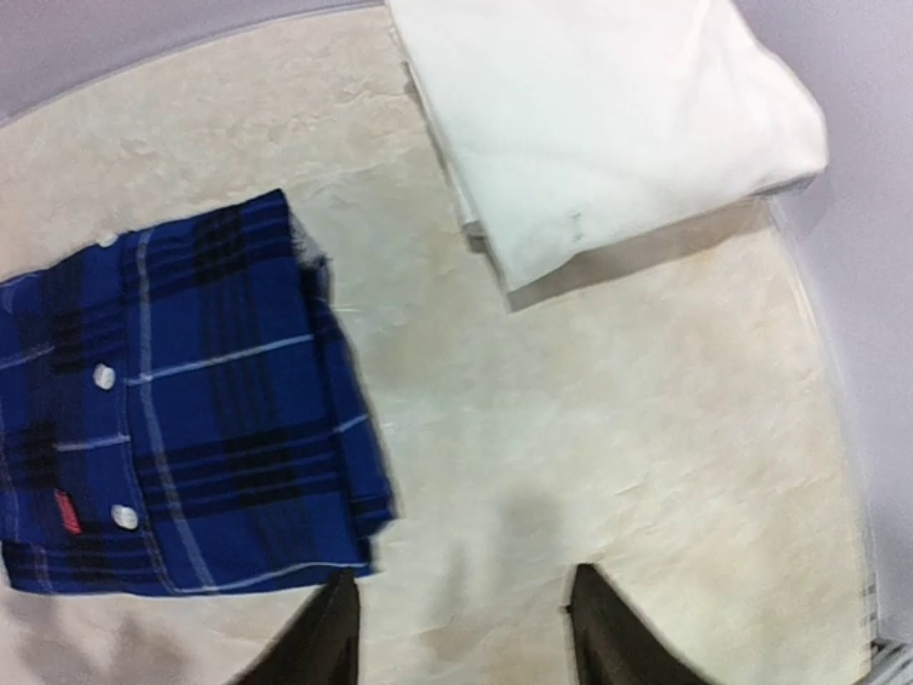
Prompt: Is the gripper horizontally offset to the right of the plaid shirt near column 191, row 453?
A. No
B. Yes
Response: B

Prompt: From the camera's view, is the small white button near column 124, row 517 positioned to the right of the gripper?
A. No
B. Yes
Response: A

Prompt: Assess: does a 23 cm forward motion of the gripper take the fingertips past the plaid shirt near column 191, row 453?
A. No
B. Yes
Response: B

